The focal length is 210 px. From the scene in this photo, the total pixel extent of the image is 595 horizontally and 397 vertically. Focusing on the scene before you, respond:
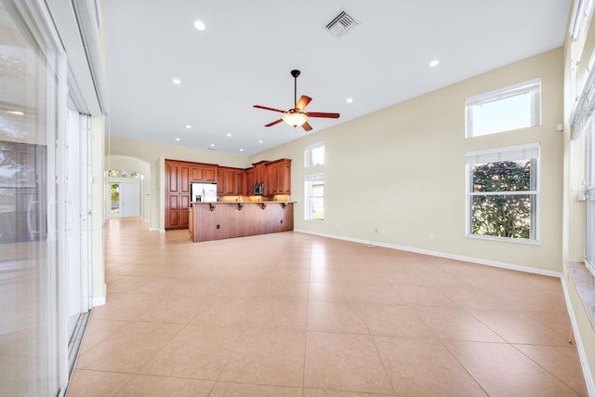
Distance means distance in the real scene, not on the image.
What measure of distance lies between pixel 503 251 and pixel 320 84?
13.7 ft

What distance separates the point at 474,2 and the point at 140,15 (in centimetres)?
373

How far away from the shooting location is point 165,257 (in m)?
4.09

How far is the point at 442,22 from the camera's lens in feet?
8.41

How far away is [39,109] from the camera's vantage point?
3.47 feet

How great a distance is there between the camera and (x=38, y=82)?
1.05 metres

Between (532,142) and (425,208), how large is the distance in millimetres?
1790

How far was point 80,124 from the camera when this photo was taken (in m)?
2.08

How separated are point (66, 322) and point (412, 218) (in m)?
5.00

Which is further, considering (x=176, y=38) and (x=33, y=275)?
(x=176, y=38)

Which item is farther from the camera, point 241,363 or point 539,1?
point 539,1

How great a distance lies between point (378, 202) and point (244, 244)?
11.2 feet

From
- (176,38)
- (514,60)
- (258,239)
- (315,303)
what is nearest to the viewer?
(315,303)

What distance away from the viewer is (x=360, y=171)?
5480 millimetres

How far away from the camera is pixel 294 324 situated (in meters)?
1.88

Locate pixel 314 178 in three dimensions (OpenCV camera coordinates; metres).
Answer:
(0.55, -0.66, 6.81)

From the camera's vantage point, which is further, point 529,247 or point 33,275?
point 529,247

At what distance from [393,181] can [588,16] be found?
324 cm

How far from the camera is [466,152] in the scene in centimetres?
378

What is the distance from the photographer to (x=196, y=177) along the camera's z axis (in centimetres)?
835

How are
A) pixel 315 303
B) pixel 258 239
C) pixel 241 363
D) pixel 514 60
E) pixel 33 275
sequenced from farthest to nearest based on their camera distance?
pixel 258 239, pixel 514 60, pixel 315 303, pixel 241 363, pixel 33 275

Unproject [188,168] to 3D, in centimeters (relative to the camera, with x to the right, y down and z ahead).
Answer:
(-421, -115, 816)

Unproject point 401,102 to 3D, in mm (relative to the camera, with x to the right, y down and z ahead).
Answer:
(2282, -2108, 4656)
